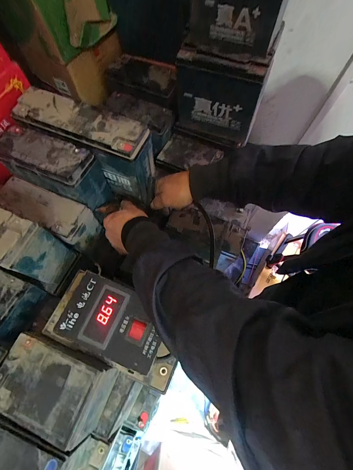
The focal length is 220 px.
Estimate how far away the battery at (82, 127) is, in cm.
47.3
